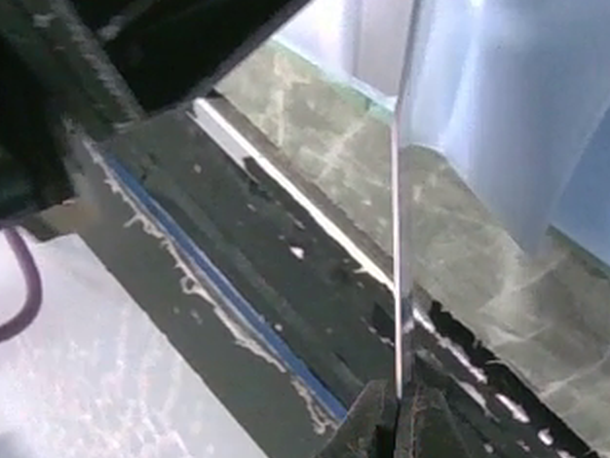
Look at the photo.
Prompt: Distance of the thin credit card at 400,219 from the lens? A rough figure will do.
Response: 221 mm

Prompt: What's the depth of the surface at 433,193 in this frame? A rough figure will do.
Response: 214 mm

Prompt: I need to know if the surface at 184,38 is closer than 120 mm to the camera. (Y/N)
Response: N

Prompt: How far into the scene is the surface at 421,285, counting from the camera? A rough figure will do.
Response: 228 mm

